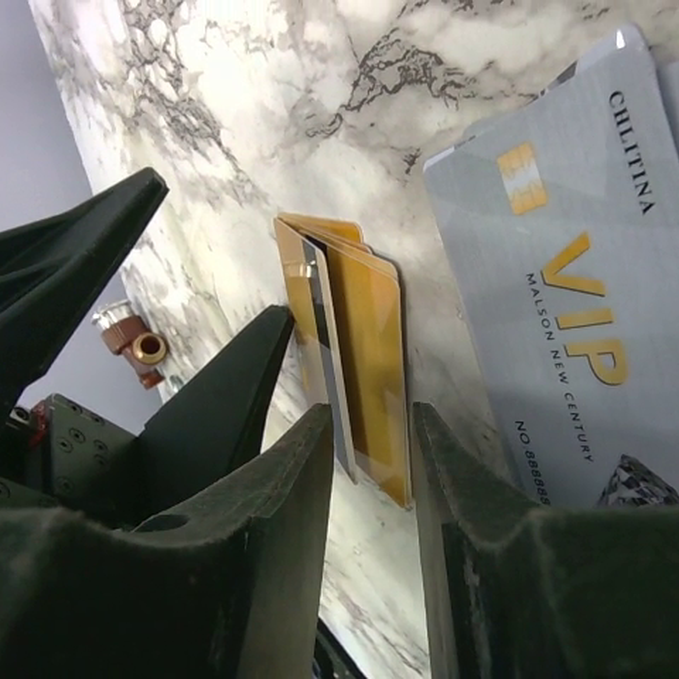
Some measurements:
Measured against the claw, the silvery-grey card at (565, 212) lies right.
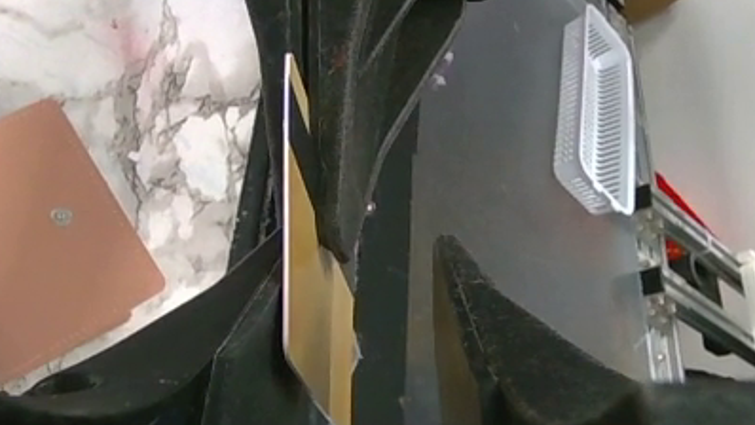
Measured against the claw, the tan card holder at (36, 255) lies left.
